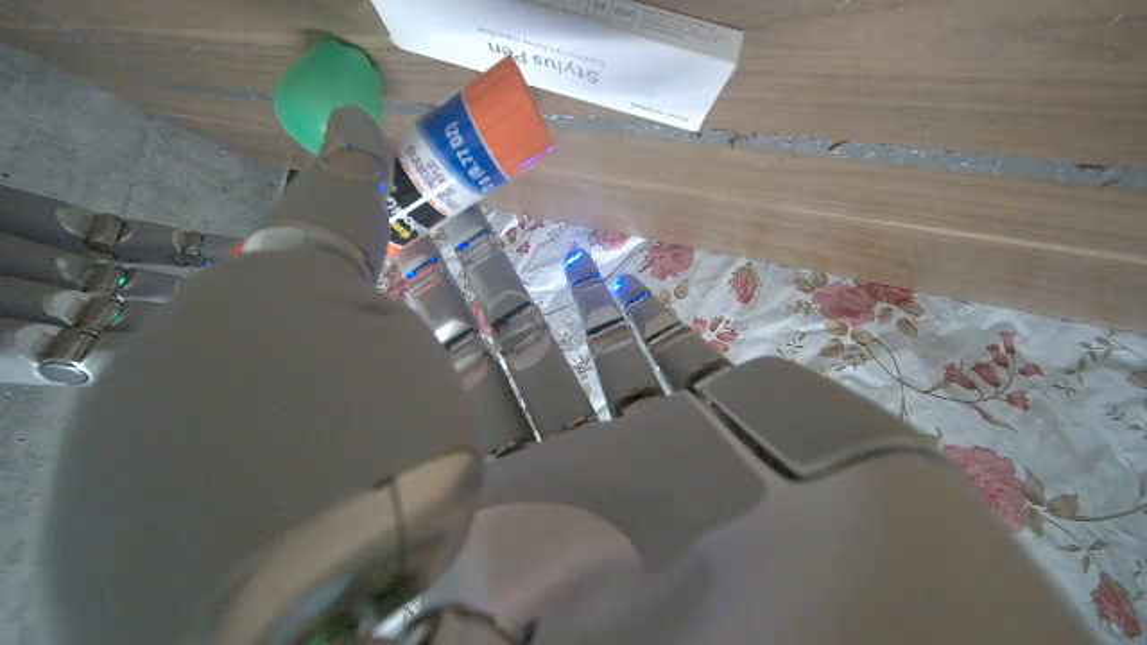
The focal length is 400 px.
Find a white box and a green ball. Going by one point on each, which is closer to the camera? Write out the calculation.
White box: at (622, 54), depth ≈ 19.6 cm
Green ball: at (332, 79), depth ≈ 27.0 cm
Compare the depths: 19.6 < 27.0
Closer to the camera: white box
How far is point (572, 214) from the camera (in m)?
0.523
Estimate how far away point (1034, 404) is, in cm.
39.0
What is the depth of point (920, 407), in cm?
40.5
